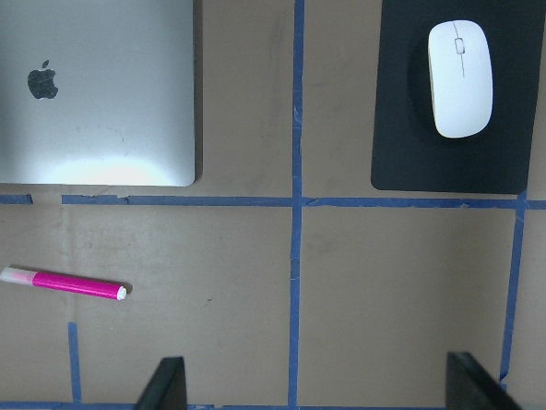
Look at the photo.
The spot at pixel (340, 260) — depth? 46.4 centimeters.
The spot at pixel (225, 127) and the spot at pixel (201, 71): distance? 6.0 centimeters.
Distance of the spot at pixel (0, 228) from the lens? 46.7 centimeters.
